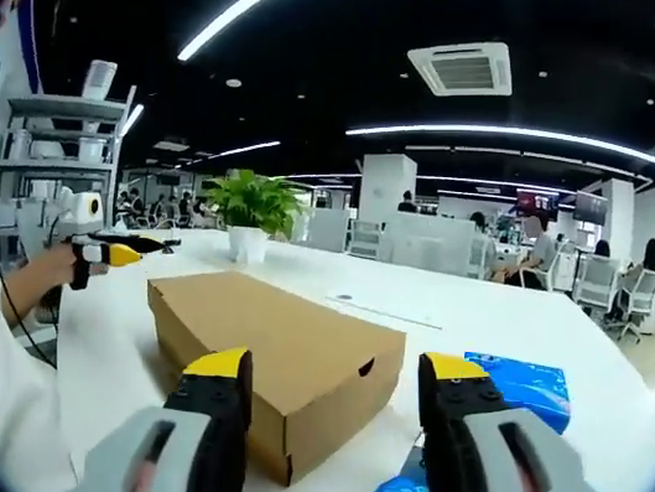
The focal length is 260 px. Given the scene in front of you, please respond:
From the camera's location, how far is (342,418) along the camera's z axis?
0.558 ft

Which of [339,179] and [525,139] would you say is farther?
[339,179]

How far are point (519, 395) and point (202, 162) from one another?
6.47 metres

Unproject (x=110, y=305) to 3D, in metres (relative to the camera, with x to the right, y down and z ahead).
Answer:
(-0.412, 0.118, 0.360)

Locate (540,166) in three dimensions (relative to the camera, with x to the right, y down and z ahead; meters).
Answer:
(4.667, -1.686, 4.090)

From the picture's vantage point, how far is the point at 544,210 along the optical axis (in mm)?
2431

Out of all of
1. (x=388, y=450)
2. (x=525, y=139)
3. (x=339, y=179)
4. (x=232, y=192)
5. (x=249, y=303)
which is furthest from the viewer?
(x=339, y=179)

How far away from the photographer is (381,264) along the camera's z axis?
1146 mm

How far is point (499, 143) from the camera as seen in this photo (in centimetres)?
391.5

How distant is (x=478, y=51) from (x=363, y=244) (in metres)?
2.90

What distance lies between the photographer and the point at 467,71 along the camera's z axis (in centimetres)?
186.2

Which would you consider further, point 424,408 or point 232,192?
point 232,192

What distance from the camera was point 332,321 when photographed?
260 mm

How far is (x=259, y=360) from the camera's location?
17.3 cm

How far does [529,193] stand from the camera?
261.5 cm

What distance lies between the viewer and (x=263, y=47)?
7.168 feet

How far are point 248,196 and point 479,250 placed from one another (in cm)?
239.1

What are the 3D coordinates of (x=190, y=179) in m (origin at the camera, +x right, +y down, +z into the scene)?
(-3.191, -1.534, 5.318)

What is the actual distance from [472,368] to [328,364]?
0.12 meters

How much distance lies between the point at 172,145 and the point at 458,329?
6.00 metres

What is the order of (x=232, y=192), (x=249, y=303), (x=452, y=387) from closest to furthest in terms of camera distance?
1. (x=452, y=387)
2. (x=249, y=303)
3. (x=232, y=192)

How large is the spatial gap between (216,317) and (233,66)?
3411 millimetres
